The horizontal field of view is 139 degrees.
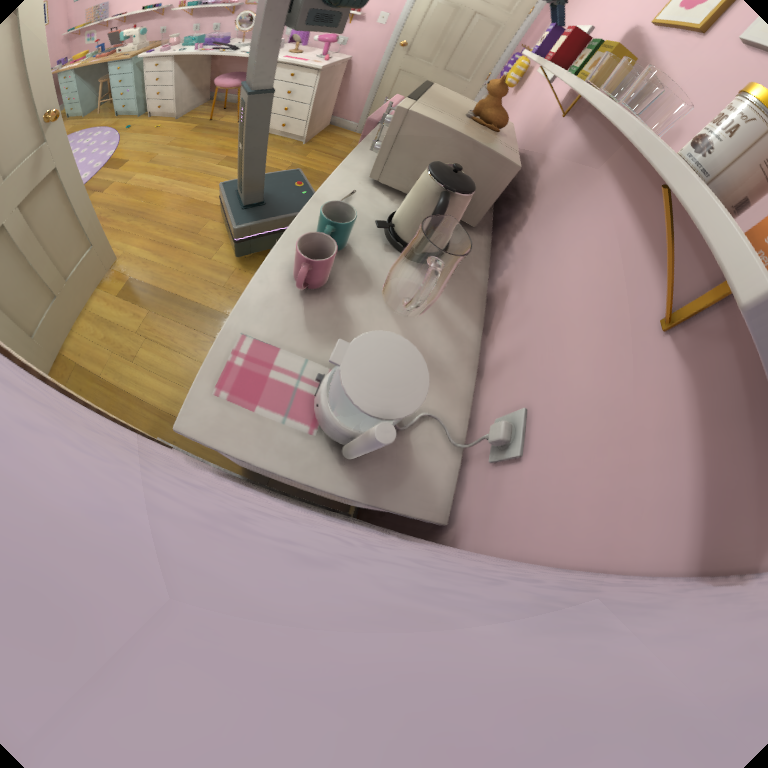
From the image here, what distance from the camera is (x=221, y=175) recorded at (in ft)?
5.599

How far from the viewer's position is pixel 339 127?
230.6cm

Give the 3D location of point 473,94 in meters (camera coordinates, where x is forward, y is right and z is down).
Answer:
(1.757, 0.734, -2.374)

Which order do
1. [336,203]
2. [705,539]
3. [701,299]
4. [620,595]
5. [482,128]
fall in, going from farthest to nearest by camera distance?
[482,128]
[336,203]
[701,299]
[705,539]
[620,595]

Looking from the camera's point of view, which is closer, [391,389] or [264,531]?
[264,531]

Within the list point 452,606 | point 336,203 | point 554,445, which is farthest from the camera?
point 336,203

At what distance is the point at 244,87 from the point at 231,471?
5.316 ft

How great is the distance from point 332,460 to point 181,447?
1.026m

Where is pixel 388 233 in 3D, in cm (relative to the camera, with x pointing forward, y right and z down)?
(72.8, 1.1, -37.4)

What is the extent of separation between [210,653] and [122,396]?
1639 mm

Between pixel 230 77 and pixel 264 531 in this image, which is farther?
pixel 230 77

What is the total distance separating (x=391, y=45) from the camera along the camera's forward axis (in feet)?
4.860

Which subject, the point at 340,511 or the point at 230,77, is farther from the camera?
the point at 230,77

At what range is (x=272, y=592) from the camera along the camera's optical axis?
0.135 ft

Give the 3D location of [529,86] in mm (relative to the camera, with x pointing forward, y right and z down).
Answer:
(1019, 770, -1574)

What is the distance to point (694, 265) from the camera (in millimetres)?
223

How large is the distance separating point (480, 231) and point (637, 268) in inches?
25.73

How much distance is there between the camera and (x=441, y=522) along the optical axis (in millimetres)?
553

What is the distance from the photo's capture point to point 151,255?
4.513ft

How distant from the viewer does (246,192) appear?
1.271m

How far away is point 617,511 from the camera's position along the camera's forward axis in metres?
0.253

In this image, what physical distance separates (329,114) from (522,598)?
3.292 meters

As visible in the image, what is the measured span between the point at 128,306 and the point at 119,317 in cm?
7.7
